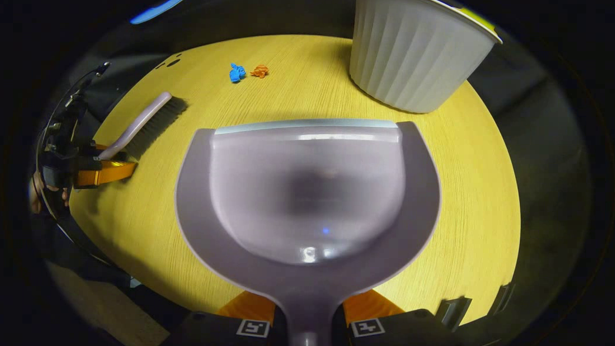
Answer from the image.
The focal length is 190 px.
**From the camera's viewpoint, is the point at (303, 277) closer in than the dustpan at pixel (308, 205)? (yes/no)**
Yes.

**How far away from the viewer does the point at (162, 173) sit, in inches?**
Roughly 8.8 inches from the viewpoint.

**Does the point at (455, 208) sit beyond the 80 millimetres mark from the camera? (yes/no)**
Yes.

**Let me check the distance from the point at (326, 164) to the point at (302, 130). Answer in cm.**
About 4.0 centimetres apart.

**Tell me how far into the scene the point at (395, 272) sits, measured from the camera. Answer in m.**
Close to 0.094 metres.

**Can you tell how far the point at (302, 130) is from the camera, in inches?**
I'd estimate 6.5 inches.

